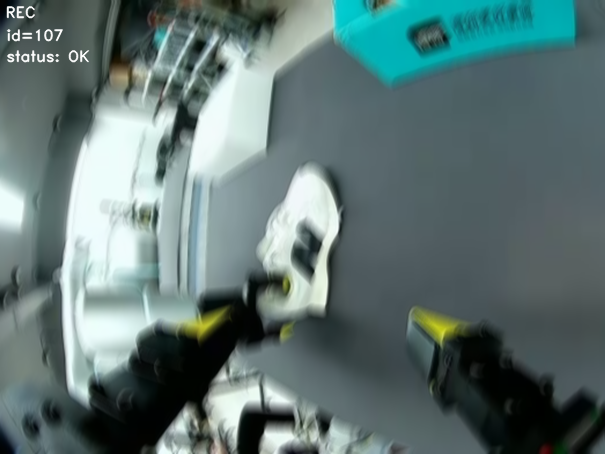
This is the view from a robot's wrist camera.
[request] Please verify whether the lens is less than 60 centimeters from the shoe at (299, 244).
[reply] Yes
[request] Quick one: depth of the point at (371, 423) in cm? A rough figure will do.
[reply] 34 centimeters
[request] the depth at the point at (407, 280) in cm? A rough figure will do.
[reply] 34 centimeters
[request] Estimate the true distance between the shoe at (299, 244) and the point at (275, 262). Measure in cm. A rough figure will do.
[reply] 5 centimeters
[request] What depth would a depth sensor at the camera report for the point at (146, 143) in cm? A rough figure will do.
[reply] 397 centimeters
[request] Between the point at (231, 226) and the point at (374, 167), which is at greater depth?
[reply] The point at (231, 226)
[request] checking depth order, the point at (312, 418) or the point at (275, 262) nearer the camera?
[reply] The point at (275, 262)
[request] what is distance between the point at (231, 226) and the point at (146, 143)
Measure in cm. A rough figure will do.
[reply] 463 centimeters
